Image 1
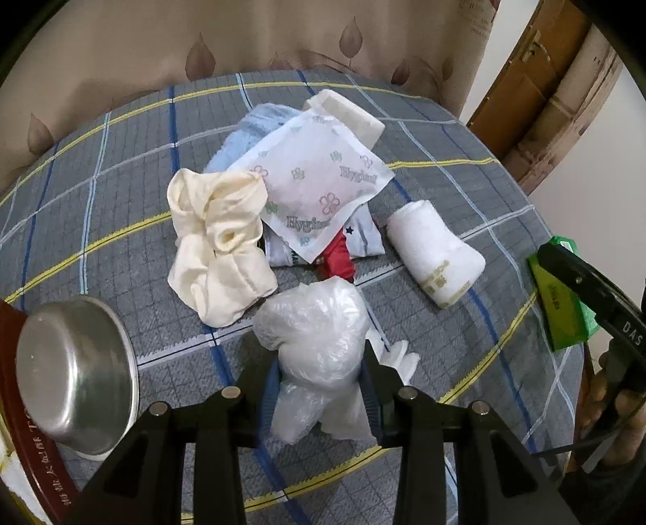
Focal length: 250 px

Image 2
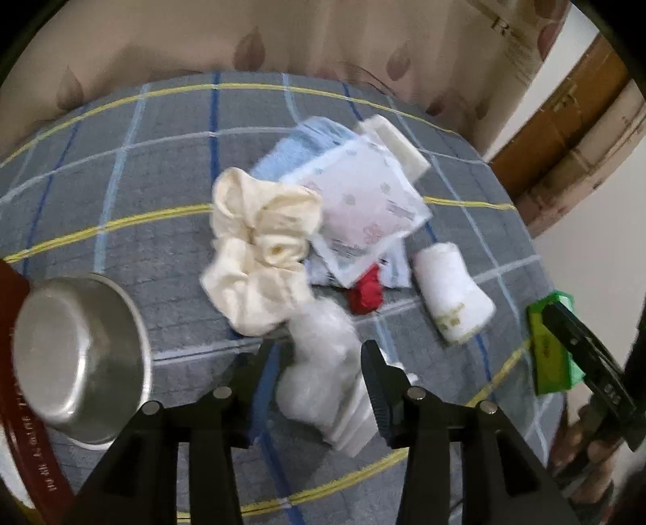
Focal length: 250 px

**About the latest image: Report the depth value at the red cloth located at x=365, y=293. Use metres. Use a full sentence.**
The camera sees the red cloth located at x=365, y=293 at a depth of 0.168 m.

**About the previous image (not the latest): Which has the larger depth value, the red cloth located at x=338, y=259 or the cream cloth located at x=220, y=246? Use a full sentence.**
Between the red cloth located at x=338, y=259 and the cream cloth located at x=220, y=246, the object deeper in the scene is the red cloth.

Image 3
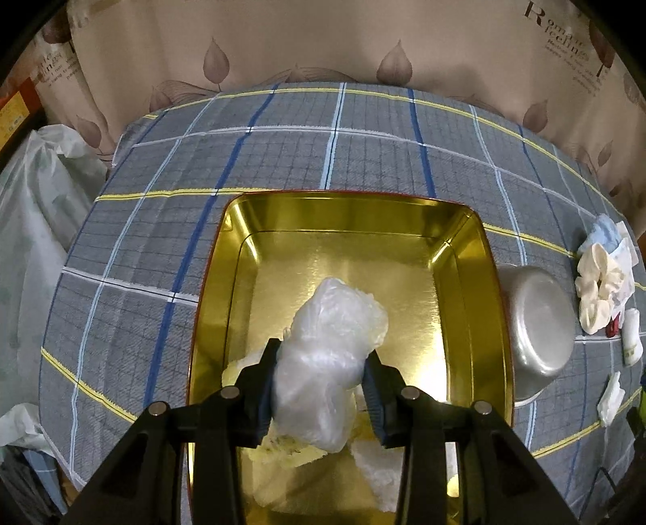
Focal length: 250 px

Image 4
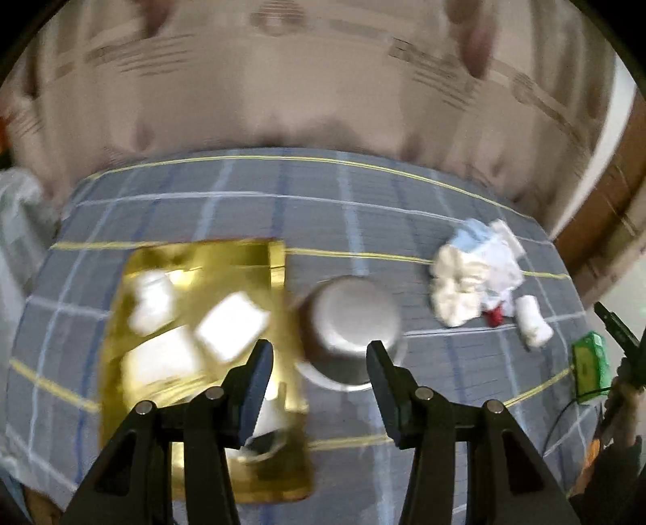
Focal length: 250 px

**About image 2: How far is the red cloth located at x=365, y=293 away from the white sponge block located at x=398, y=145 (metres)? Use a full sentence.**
Between the red cloth located at x=365, y=293 and the white sponge block located at x=398, y=145, the distance is 0.123 m.

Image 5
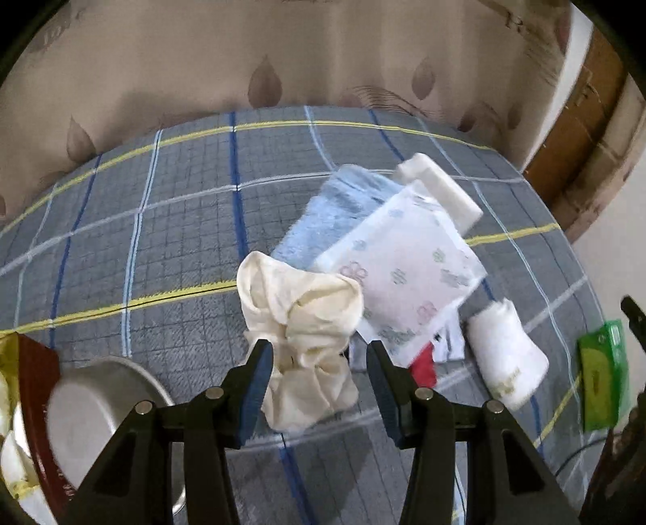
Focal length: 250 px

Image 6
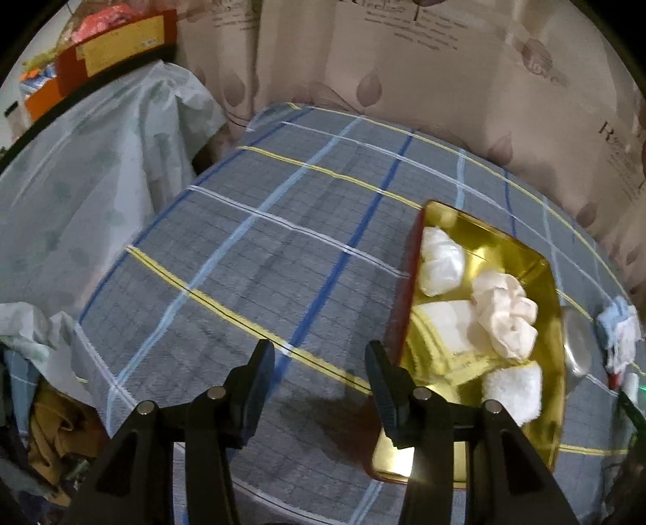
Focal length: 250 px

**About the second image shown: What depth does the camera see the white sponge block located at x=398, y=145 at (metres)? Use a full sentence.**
The camera sees the white sponge block located at x=398, y=145 at a depth of 0.174 m.

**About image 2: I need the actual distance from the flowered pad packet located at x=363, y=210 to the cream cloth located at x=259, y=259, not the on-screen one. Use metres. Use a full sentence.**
Going straight from the flowered pad packet located at x=363, y=210 to the cream cloth located at x=259, y=259 covers 0.075 m.

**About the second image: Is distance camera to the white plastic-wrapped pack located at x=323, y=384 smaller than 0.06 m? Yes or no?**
no

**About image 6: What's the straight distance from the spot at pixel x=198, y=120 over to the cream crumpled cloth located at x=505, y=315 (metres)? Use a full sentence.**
The distance from the spot at pixel x=198, y=120 to the cream crumpled cloth located at x=505, y=315 is 0.815 m.

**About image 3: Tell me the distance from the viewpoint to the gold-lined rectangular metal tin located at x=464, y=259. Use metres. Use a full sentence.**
In camera coordinates, the gold-lined rectangular metal tin located at x=464, y=259 has a depth of 0.158 m.

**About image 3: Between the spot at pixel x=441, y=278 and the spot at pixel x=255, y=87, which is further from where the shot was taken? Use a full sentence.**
When the spot at pixel x=255, y=87 and the spot at pixel x=441, y=278 are compared by camera distance, the farther is the spot at pixel x=255, y=87.

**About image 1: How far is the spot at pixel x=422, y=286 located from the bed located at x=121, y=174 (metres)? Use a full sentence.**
The distance from the spot at pixel x=422, y=286 to the bed located at x=121, y=174 is 0.307 m.

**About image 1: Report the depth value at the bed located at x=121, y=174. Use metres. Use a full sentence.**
The bed located at x=121, y=174 appears at a camera distance of 0.180 m.

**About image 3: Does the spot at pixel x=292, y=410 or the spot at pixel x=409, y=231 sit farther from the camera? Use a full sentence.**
From the camera's viewpoint, the farther of the spot at pixel x=292, y=410 and the spot at pixel x=409, y=231 is the spot at pixel x=409, y=231.

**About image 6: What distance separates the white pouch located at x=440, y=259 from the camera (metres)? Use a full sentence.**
From where the picture was taken, the white pouch located at x=440, y=259 is about 0.194 m away.

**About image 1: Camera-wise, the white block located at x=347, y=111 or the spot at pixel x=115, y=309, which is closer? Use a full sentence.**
Looking at the white block located at x=347, y=111 and the spot at pixel x=115, y=309, what sits nearer the lens is the spot at pixel x=115, y=309.

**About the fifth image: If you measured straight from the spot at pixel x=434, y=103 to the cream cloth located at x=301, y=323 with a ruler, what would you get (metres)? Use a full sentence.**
The Euclidean distance from the spot at pixel x=434, y=103 to the cream cloth located at x=301, y=323 measures 0.471 m.

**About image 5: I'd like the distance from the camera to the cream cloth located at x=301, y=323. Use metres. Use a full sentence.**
From where the picture was taken, the cream cloth located at x=301, y=323 is about 0.111 m away.

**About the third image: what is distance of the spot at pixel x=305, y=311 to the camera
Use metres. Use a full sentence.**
The depth of the spot at pixel x=305, y=311 is 0.108 m.

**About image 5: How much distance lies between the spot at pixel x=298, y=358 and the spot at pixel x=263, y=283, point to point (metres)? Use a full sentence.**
Measured in 3D, the distance from the spot at pixel x=298, y=358 to the spot at pixel x=263, y=283 is 0.040 m.

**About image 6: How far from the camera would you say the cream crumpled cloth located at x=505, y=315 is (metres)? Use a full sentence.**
The distance from the camera to the cream crumpled cloth located at x=505, y=315 is 0.144 m.

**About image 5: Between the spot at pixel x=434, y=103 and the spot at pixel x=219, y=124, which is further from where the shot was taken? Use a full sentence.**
Measured from the camera, the farther of the spot at pixel x=219, y=124 and the spot at pixel x=434, y=103 is the spot at pixel x=434, y=103.

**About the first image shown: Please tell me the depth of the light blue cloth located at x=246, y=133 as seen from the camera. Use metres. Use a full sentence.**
The distance from the camera to the light blue cloth located at x=246, y=133 comes out to 0.162 m.

